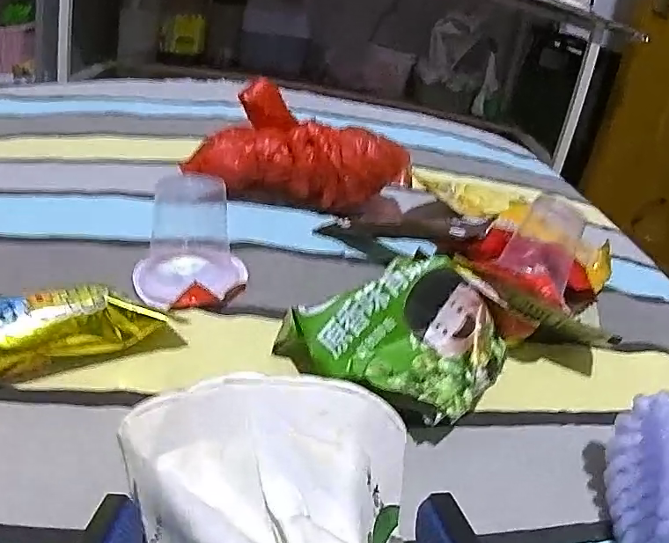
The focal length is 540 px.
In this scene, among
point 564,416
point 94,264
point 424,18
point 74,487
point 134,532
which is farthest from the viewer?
point 424,18

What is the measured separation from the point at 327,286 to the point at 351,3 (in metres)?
1.242

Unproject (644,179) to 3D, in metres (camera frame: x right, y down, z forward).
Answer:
(0.740, -0.246, 1.133)

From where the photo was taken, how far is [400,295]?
0.184m

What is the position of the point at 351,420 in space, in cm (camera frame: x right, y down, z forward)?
(0.5, 4.0, 14.3)

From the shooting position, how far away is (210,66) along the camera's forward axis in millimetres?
1214

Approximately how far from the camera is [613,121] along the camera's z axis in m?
1.058

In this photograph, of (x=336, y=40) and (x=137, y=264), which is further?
(x=336, y=40)

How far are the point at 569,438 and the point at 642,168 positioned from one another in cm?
116.9

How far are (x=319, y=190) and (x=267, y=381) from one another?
0.535 feet

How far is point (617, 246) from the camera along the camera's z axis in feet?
1.250

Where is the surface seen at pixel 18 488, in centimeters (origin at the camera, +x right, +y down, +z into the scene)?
(-8.6, 5.7, 12.0)

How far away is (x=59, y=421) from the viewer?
0.145 meters

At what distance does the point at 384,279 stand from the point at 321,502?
3.60 inches

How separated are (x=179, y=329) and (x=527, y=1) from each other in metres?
0.991

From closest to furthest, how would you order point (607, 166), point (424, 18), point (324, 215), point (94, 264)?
point (94, 264), point (324, 215), point (607, 166), point (424, 18)

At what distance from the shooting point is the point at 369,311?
0.182 meters

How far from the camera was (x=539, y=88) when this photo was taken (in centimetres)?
127.0

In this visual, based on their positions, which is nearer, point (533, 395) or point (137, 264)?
point (533, 395)

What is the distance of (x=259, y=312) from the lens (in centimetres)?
21.3

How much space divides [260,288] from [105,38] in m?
1.153

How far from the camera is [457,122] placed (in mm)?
1274

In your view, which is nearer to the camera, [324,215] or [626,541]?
[626,541]
